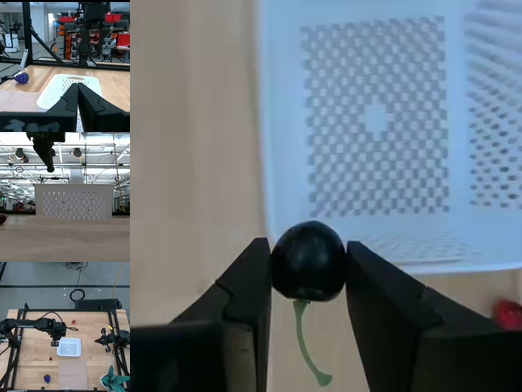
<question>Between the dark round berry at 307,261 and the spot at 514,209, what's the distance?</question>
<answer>Around 0.167 m.</answer>
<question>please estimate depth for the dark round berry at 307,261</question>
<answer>Maybe 0.098 m.</answer>
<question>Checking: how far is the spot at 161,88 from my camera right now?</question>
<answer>I'd estimate 0.258 m.</answer>
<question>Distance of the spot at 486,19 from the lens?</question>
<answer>I'd estimate 0.238 m.</answer>
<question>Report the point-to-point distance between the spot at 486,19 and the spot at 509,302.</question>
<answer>I get 0.194 m.</answer>
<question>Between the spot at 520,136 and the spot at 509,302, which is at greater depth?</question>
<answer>That would be the spot at 509,302.</answer>
